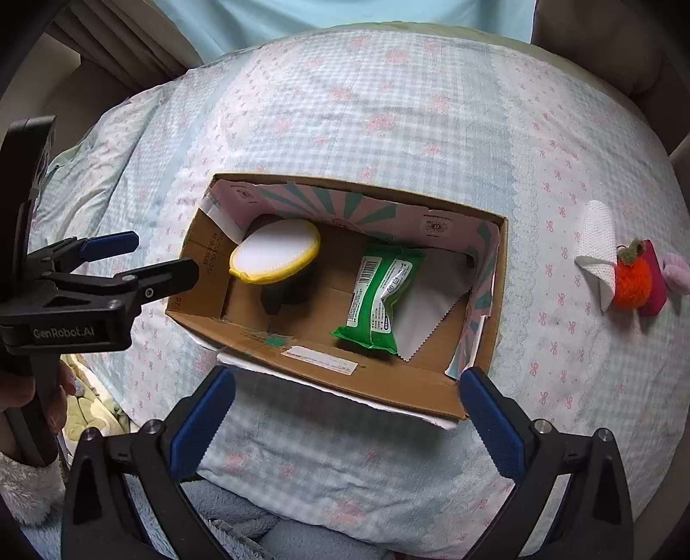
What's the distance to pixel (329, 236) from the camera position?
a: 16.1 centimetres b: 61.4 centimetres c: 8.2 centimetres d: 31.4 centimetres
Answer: d
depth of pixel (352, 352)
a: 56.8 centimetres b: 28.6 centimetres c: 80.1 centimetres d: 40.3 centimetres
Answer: b
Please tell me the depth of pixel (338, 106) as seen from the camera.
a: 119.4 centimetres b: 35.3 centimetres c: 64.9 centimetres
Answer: b
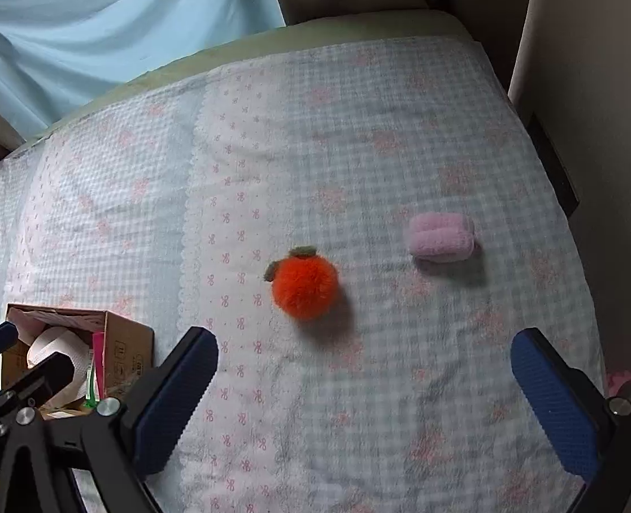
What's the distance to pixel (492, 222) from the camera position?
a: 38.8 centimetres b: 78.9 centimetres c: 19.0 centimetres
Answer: a
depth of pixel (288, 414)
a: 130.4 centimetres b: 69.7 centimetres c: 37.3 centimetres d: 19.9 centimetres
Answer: c
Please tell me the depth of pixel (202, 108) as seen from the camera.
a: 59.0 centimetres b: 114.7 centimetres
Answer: a
